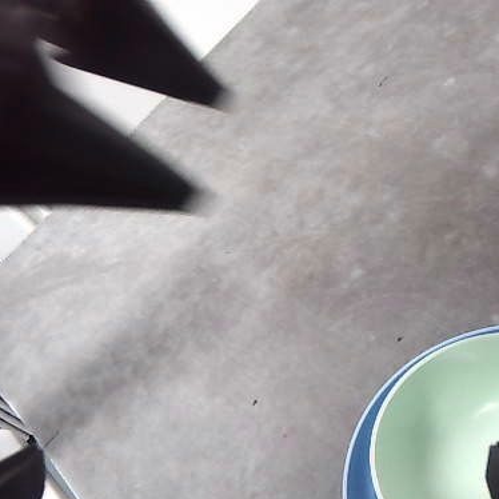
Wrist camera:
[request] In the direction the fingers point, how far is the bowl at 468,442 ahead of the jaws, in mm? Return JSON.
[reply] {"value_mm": 212}
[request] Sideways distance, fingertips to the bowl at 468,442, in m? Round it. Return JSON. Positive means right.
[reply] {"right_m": 0.12}
